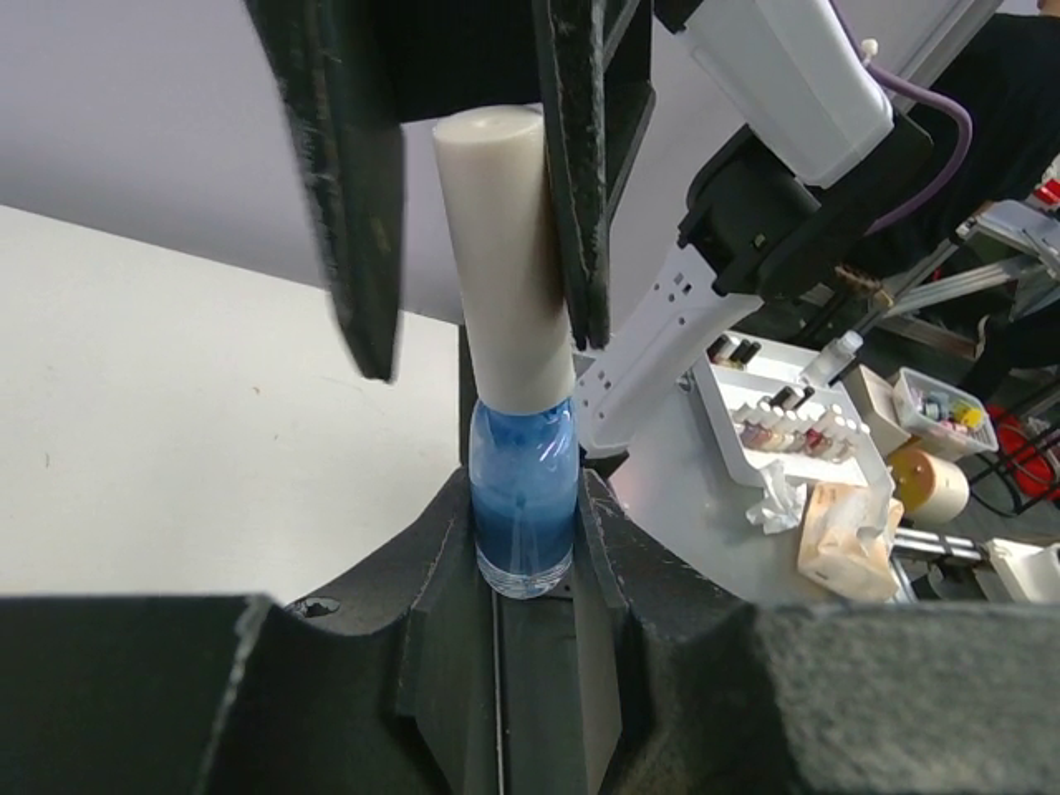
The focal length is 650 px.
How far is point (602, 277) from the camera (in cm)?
8.8
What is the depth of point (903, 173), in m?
0.360
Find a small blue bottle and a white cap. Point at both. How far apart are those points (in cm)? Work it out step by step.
Small blue bottle: pixel (520, 456), depth ≈ 10.9 cm
White cap: pixel (487, 148), depth ≈ 8.0 cm
Difference across the image ≈ 4.0 cm
Depth difference = 10.9 - 8.0 = 2.9 cm
Straight-line distance = √(difference across the image² + depth difference²) = √(4.0² + 2.9²) = 4.9 cm
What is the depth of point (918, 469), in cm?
230.0
